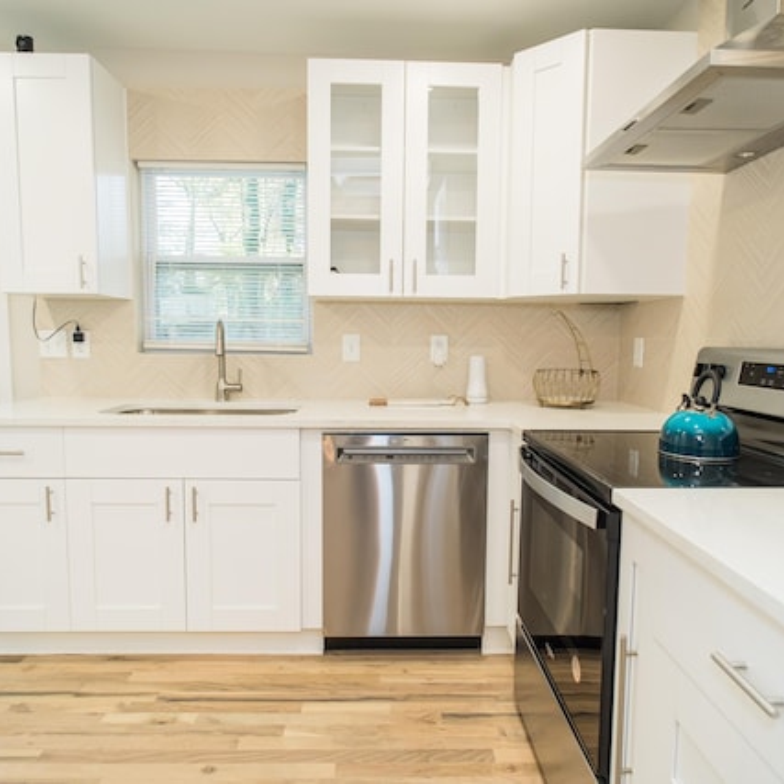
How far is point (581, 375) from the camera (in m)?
2.410
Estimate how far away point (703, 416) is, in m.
1.361
